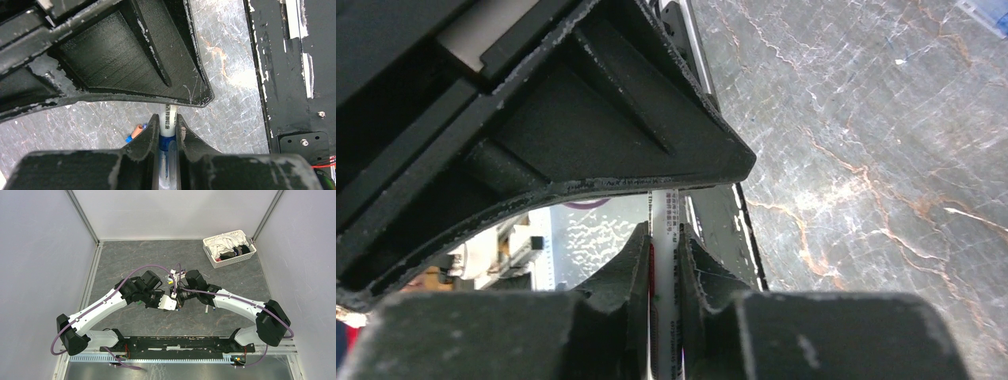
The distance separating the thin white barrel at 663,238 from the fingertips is 1 inch.
